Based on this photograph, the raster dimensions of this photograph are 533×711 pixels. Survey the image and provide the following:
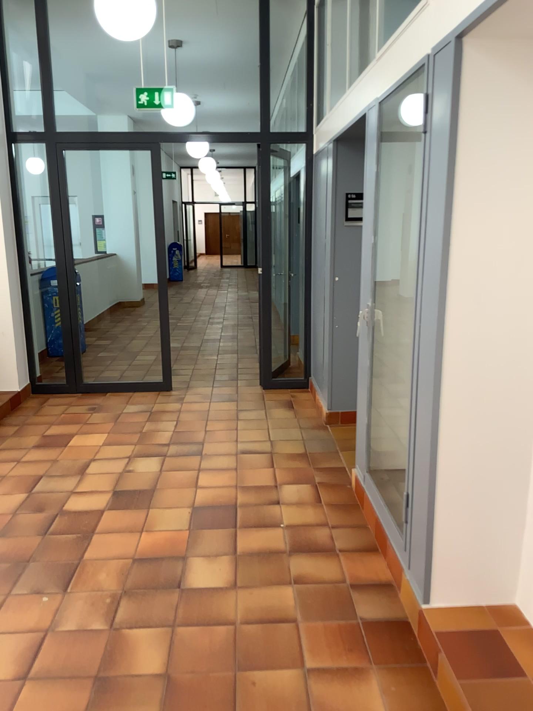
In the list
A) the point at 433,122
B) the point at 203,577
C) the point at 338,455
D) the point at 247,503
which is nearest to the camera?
the point at 433,122

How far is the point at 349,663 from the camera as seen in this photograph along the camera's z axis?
2143 mm

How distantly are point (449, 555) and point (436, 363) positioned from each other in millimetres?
773

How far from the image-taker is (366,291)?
333cm

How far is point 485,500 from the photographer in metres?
2.25

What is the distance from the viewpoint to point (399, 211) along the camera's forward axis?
10.6 ft

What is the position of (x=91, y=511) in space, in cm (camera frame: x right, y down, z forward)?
(-97, 91, 328)

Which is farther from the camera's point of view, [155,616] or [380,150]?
[380,150]

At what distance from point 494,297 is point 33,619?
2183 mm

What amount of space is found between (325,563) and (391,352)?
48.9 inches

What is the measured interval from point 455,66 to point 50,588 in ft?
8.51

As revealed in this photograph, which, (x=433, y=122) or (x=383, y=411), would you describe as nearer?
(x=433, y=122)

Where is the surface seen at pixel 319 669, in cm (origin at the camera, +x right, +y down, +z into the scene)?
(19, 116, 212)

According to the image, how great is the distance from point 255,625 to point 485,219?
1771 mm

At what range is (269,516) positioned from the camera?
10.6ft

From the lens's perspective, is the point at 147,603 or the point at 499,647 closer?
the point at 499,647

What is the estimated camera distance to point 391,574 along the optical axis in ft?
8.75

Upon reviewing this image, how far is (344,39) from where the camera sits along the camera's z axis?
3324 millimetres

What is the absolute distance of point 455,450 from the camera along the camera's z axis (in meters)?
2.19

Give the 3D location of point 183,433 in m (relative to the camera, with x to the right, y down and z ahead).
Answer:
(-0.62, 0.65, 4.47)

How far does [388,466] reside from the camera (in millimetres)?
3436

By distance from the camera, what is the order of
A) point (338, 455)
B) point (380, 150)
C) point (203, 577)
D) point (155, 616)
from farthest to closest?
point (338, 455) → point (380, 150) → point (203, 577) → point (155, 616)

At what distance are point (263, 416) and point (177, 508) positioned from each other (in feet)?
5.28
